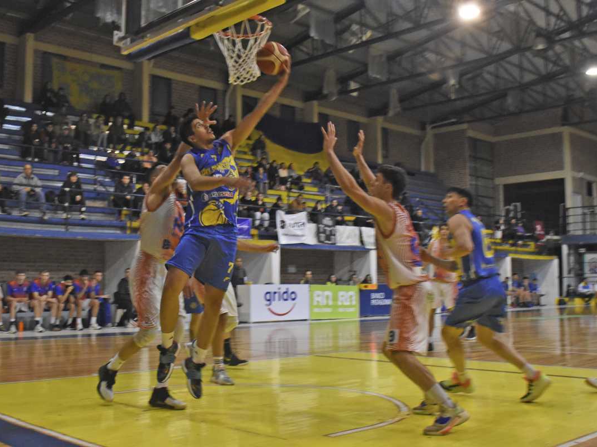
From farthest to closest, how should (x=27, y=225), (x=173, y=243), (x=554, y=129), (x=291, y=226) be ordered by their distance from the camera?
1. (x=554, y=129)
2. (x=291, y=226)
3. (x=27, y=225)
4. (x=173, y=243)

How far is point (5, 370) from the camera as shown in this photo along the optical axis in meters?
6.96

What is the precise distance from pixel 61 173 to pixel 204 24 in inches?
344

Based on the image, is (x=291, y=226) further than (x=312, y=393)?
Yes

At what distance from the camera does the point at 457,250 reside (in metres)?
4.81

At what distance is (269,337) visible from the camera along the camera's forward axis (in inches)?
468

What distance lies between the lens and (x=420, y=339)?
4028 mm

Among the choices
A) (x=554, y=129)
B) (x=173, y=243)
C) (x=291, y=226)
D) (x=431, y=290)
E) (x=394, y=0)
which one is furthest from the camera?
(x=554, y=129)

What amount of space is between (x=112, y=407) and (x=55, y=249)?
14503mm

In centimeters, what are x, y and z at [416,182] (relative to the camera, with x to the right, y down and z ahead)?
(572, -196, 3097)

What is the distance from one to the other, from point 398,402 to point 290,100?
79.8 feet

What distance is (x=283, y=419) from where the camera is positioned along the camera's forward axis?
4203mm

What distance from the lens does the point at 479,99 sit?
32223mm

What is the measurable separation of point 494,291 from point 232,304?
2.81 m

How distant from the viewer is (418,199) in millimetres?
28534

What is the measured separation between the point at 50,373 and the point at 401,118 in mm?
28194

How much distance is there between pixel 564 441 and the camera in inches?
141

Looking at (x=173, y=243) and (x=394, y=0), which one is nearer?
(x=173, y=243)

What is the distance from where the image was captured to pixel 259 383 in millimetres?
5883

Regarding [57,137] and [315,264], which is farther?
[315,264]

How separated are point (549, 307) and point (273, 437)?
25491 millimetres

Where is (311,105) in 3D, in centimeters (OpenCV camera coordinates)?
(60, -528, 2866)

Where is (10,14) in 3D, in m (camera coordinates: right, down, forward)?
(-9.19, -6.68, 20.43)
